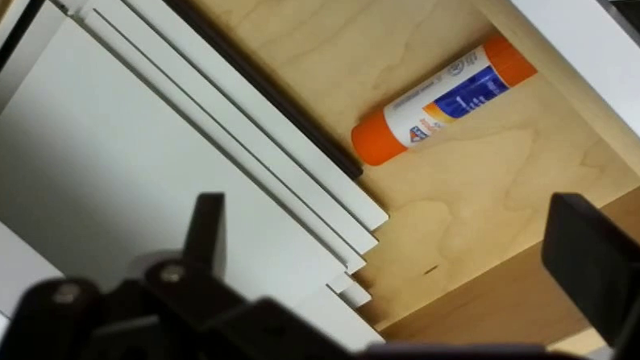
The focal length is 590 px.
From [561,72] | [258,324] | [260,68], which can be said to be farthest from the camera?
[260,68]

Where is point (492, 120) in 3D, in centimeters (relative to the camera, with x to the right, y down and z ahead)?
(9.1, -3.2, 32.2)

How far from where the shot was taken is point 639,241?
30.0 cm

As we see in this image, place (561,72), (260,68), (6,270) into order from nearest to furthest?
(561,72)
(6,270)
(260,68)

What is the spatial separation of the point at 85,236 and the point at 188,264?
1.044 ft

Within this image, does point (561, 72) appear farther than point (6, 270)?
No

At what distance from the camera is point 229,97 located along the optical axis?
13.24 inches

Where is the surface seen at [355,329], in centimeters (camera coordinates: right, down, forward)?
(2.4, 10.2, 41.4)

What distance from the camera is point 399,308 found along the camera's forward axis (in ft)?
1.336

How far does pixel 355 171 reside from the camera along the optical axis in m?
0.351

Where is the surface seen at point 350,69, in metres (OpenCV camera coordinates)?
(0.016, -0.061, 0.326)

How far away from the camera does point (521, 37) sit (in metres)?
0.205

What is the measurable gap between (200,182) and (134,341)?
0.852 feet

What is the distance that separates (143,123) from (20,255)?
4.13 inches

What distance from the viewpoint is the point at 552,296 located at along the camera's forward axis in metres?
0.323

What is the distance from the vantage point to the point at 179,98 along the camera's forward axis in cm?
33.9

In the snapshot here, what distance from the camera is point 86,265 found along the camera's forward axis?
418 mm

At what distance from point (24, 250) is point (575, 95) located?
25.8 cm

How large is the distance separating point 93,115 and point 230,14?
108mm

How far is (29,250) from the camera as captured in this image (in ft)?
0.956

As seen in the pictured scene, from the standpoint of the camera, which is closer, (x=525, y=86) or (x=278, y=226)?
(x=525, y=86)

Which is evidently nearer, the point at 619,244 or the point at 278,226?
the point at 619,244

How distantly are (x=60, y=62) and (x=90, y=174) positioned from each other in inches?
3.02
